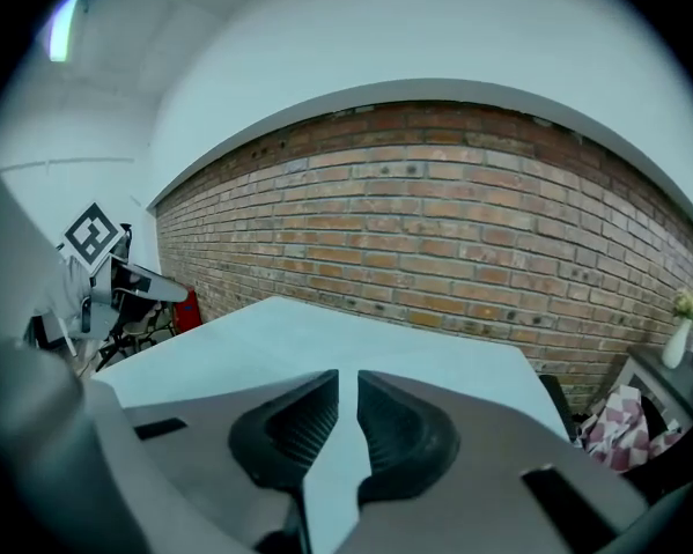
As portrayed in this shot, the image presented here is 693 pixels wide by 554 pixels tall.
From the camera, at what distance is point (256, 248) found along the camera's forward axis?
802 millimetres

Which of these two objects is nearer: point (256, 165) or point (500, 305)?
point (500, 305)

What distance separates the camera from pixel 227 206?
2.783 ft

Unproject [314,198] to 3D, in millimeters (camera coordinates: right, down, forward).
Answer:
(-123, -297, 627)

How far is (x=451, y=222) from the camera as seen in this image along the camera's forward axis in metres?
0.462

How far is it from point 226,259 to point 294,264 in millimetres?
545

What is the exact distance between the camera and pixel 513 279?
41.1 cm

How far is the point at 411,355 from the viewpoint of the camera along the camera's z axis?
0.332 metres

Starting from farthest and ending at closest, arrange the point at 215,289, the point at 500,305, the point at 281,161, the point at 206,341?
the point at 215,289 → the point at 281,161 → the point at 500,305 → the point at 206,341

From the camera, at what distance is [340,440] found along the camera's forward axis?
168 mm

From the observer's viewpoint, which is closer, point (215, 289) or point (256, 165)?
point (256, 165)

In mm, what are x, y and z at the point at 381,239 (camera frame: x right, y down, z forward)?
(113, -121, 560)

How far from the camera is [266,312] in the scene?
1.639ft

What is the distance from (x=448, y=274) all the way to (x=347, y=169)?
0.483 m

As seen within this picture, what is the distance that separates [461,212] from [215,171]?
4.256 ft

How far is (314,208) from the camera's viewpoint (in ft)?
2.086

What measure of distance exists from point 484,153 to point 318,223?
597mm

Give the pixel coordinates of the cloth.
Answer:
[618, 429]
